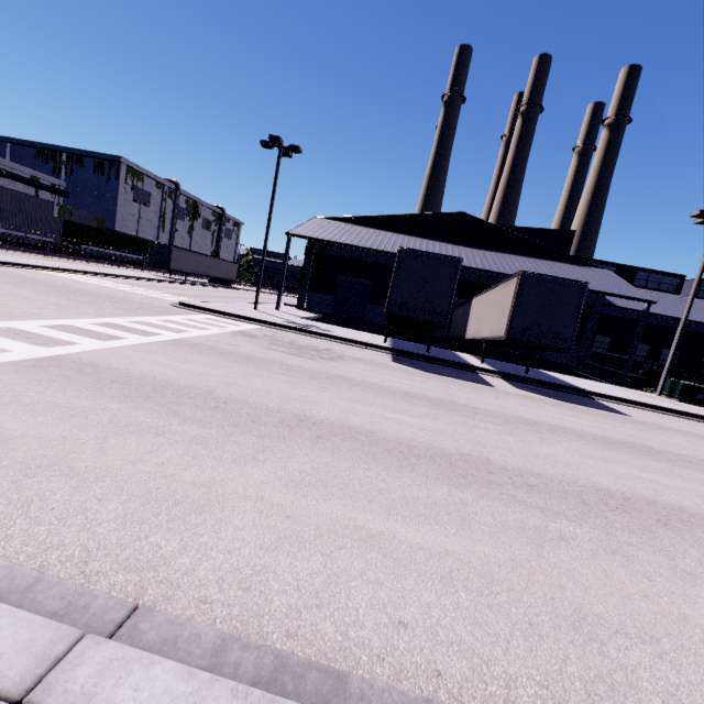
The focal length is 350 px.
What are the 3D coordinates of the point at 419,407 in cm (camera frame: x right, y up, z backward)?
(159, -131, -830)

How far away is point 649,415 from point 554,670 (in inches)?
619

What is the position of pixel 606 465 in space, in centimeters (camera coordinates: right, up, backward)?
(496, -222, -686)

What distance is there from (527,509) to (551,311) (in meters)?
11.7

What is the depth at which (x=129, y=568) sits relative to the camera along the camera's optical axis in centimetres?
251

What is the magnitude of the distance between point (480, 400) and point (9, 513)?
32.7 feet

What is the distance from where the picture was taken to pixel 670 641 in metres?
2.85

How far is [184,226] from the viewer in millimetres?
71375

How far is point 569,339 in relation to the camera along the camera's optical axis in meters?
14.0

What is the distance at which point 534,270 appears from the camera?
24.6m

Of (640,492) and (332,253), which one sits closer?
(640,492)

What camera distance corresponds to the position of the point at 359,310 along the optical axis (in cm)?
3080

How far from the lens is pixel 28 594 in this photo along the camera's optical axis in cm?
212

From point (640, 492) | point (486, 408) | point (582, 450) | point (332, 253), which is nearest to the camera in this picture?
point (640, 492)

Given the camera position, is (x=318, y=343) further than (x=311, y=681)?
Yes

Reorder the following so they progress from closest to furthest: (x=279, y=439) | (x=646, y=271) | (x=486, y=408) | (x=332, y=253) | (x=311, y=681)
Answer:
(x=311, y=681) < (x=279, y=439) < (x=486, y=408) < (x=332, y=253) < (x=646, y=271)

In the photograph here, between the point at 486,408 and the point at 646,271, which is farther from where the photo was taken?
the point at 646,271

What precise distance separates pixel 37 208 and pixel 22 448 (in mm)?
58814

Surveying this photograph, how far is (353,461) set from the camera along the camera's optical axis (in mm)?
4867

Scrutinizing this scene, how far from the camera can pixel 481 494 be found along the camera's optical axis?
4.67 meters

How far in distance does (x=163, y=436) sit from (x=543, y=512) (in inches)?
196

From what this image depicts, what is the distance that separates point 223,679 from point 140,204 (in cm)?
6620

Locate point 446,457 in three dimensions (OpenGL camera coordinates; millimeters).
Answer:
(1518, -1695, -5680)
